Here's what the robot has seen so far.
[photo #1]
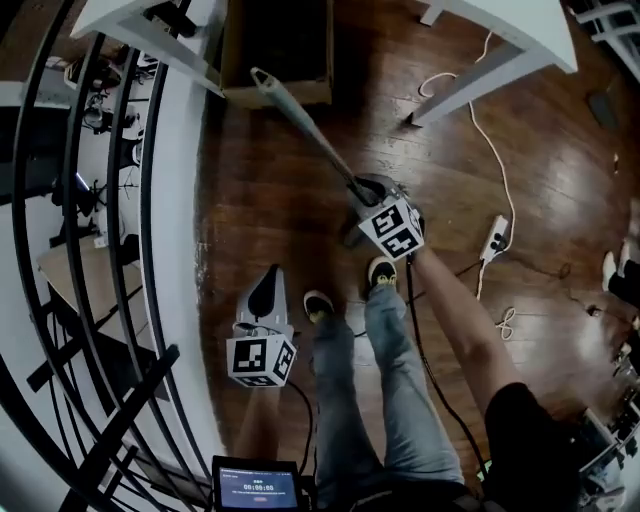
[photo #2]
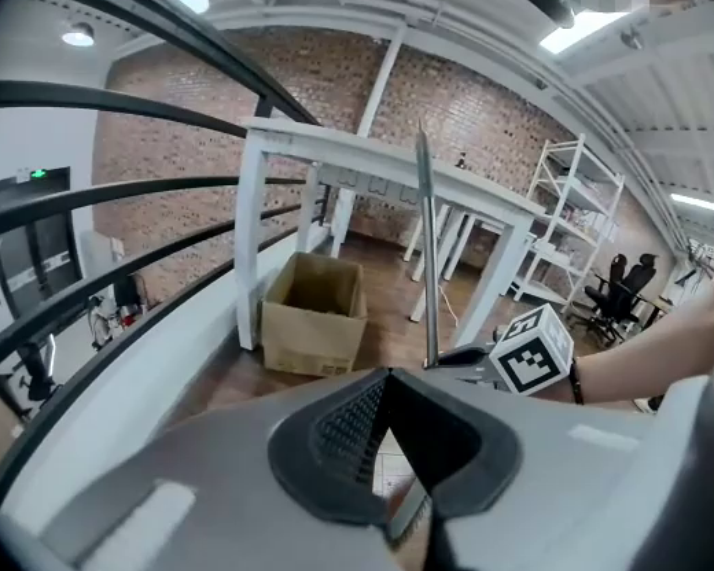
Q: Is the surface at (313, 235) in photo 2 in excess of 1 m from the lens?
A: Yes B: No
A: A
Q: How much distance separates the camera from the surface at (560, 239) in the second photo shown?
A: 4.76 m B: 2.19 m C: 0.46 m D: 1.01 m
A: B
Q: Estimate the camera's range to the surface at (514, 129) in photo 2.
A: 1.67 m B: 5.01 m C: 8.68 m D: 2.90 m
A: A
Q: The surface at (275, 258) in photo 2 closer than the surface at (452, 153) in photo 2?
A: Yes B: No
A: A
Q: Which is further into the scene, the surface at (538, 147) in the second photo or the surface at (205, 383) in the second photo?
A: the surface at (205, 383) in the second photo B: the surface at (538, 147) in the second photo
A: B
